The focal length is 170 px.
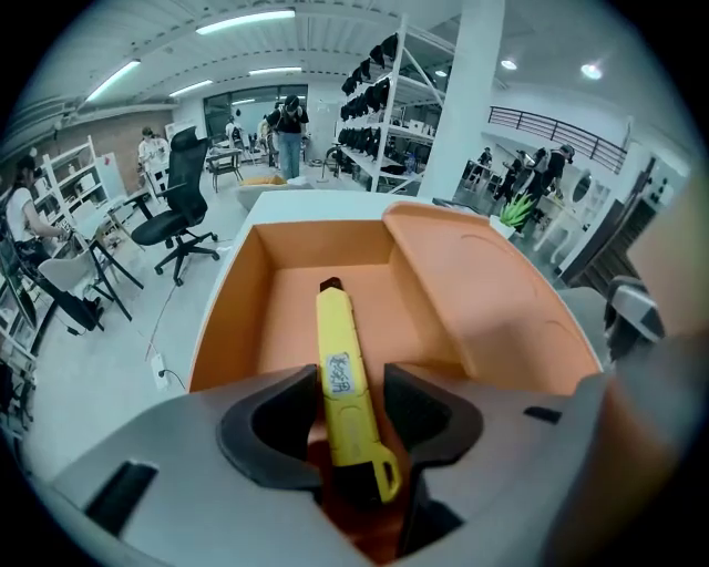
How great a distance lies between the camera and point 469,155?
3.501 ft

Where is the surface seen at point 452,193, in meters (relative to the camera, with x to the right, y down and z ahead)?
(0.939, -0.876, 1.343)

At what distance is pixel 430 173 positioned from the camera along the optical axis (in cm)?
129.2

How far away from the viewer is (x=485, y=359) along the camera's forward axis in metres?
0.063

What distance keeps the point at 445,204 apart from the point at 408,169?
1.454 m

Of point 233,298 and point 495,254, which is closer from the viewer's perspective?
point 233,298

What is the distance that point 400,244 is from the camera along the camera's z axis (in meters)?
0.117

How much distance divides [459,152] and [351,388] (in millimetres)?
1792

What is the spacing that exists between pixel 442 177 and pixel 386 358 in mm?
1730

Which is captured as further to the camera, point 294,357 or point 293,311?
point 293,311

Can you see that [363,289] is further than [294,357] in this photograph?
Yes

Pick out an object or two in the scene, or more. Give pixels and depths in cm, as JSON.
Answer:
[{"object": "orange box", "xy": [239, 298], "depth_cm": 10.4}]

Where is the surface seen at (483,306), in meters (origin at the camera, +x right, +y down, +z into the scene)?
(0.077, 0.013, 0.084)

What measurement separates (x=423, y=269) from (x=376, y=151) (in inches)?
62.69

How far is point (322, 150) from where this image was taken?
14.940 feet

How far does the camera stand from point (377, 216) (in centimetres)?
30.9

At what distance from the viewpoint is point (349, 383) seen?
0.090 m

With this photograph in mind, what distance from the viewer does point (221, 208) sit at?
1.935m
